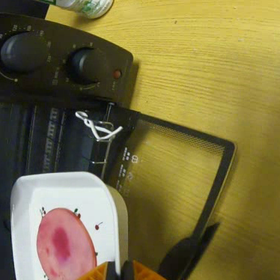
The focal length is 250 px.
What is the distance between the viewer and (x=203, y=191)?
23.9 centimetres

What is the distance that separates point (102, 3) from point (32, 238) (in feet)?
1.164

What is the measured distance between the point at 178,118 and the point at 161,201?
0.350 feet

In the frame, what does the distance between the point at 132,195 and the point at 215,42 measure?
0.220 metres

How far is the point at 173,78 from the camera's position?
0.258 metres

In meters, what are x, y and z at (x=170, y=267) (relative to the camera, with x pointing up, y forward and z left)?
(-0.164, 0.242, -0.037)

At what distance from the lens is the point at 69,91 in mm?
211

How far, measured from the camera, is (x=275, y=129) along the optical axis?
19.8 centimetres

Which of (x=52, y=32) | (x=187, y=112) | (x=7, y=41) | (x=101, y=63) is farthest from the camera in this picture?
(x=187, y=112)

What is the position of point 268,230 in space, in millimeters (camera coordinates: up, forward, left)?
(-95, 197, -125)

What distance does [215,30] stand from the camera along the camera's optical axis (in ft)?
0.745

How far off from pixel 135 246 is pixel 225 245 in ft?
0.394

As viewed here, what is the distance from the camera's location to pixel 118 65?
0.246m

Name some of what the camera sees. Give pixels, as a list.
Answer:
- plate [100,204]

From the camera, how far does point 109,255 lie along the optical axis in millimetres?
144

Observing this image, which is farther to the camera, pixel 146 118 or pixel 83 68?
pixel 146 118

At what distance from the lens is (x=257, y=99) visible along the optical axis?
0.681 ft
